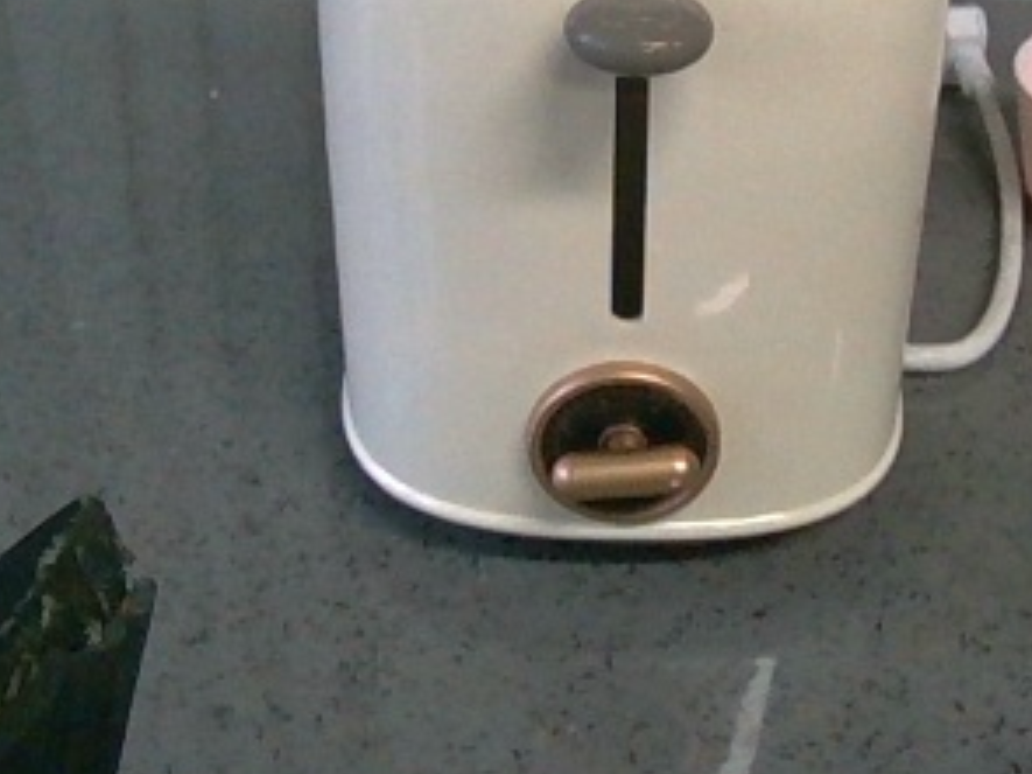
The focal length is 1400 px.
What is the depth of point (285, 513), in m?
0.327
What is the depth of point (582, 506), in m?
0.281
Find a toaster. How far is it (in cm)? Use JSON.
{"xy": [634, 12], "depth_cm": 22.3}
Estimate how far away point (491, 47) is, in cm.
24.6
